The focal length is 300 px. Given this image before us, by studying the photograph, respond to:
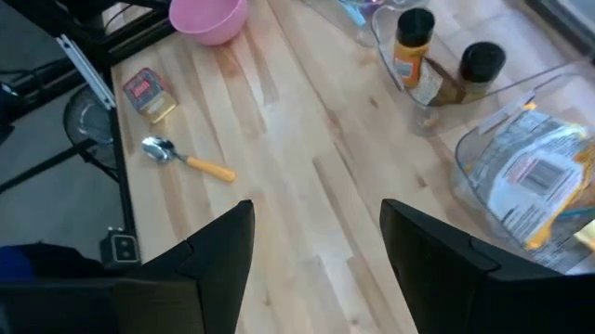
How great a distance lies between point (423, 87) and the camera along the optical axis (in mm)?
376

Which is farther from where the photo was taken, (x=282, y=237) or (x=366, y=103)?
(x=366, y=103)

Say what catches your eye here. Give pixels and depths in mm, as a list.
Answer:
- orange-labelled spice jar [410, 48]: 384 mm
- dark-capped spice jar [480, 64]: 335 mm

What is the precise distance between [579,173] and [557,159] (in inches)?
0.78

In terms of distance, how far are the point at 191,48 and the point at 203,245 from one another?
633mm

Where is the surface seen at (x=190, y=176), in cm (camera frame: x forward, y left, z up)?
(51.6, 18.0, -2.1)

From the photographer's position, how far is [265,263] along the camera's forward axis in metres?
0.435

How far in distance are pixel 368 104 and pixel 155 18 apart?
509 mm

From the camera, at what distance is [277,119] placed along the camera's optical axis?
0.509 meters

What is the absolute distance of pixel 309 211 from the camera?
0.443m

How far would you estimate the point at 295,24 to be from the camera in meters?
0.567

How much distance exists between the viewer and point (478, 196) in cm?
32.5

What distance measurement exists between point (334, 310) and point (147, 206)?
0.351 meters

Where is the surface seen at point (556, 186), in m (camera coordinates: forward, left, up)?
(0.270, -0.235, -0.020)

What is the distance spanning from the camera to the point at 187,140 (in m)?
0.543

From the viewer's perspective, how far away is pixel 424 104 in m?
0.388

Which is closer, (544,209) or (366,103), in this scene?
(544,209)
